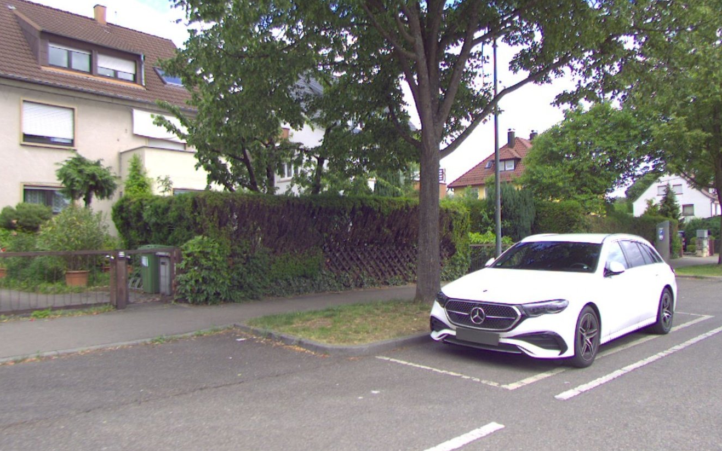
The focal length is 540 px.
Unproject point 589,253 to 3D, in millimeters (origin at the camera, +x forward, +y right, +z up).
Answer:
(9300, 3763, -456)

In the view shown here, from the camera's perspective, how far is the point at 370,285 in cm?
1342

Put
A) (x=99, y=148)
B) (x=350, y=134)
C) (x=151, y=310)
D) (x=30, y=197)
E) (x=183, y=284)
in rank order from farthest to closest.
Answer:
(x=99, y=148) > (x=30, y=197) > (x=350, y=134) > (x=183, y=284) > (x=151, y=310)

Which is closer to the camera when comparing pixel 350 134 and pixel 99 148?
pixel 350 134

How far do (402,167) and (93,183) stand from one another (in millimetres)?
8396

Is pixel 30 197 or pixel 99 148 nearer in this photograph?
pixel 30 197

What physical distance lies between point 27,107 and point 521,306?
1931 centimetres

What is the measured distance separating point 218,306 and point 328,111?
4.84 m

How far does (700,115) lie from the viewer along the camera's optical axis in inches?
887

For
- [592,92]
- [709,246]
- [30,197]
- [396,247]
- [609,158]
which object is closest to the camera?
[592,92]

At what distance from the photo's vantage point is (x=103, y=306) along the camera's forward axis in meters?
9.01

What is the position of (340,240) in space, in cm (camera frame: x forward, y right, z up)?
(1273, -49, -32)

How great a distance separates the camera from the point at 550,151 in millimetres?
25015

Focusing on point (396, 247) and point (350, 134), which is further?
point (396, 247)

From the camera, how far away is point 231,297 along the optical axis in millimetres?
10510

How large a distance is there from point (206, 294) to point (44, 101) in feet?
44.6

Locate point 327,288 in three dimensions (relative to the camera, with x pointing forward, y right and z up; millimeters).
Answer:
(12455, -768, -1401)

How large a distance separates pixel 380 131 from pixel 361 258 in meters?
3.32

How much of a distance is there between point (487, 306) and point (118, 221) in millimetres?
9788

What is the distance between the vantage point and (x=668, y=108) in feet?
76.4

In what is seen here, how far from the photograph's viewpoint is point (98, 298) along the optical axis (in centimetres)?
1020

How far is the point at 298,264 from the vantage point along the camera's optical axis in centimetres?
1177

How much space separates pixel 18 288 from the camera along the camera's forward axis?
40.8 feet
